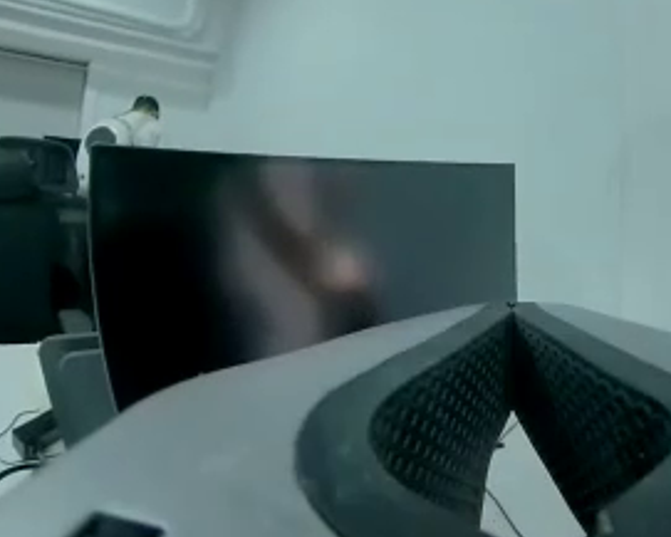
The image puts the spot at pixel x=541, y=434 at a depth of 99 mm.
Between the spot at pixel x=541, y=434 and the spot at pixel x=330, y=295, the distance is 345 mm.
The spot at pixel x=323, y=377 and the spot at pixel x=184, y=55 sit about 3323 mm from each other.
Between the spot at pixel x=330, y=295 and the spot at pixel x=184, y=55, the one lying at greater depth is the spot at pixel x=184, y=55.
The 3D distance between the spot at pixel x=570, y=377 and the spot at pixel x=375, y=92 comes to 1591 mm.
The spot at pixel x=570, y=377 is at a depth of 81 mm.
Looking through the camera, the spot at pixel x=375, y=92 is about 1482 mm away.
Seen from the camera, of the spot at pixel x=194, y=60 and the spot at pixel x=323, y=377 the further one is the spot at pixel x=194, y=60.
